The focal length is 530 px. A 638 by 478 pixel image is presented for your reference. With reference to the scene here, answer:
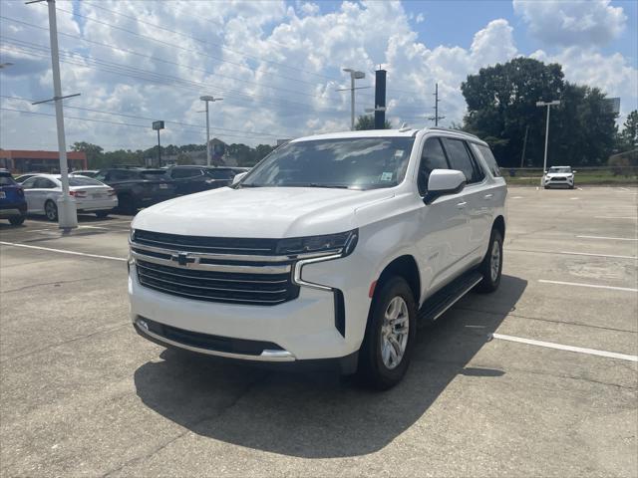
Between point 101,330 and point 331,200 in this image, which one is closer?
point 331,200

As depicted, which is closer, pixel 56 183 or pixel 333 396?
pixel 333 396

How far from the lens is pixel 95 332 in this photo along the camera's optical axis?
5.26 metres

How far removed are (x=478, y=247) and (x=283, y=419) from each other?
3.40 meters

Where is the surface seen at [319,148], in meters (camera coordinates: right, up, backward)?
(0.00, 0.88, -5.15)

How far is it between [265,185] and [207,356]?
1924 mm

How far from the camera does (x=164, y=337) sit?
12.0 ft

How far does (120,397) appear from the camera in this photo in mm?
3820

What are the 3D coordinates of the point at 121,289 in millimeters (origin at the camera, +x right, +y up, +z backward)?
(-2665, -678, -7074)

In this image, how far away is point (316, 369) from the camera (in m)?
3.27

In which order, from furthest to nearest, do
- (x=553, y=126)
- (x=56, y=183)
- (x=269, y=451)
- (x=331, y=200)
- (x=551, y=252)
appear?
(x=553, y=126)
(x=56, y=183)
(x=551, y=252)
(x=331, y=200)
(x=269, y=451)

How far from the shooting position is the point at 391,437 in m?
3.25

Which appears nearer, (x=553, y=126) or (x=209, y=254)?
(x=209, y=254)

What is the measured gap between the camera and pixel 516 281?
7.62 meters

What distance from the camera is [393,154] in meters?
4.64

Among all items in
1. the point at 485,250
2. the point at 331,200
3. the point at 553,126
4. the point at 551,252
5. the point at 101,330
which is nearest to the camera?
the point at 331,200

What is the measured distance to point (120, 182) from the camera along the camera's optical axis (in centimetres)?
1880

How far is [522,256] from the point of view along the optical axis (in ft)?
32.0

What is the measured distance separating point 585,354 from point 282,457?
3050 mm

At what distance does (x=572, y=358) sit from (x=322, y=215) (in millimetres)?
2736

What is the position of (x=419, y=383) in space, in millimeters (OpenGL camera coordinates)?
(768, -1111, -4023)

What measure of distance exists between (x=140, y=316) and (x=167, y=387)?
589 millimetres

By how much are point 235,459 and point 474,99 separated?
82.3m
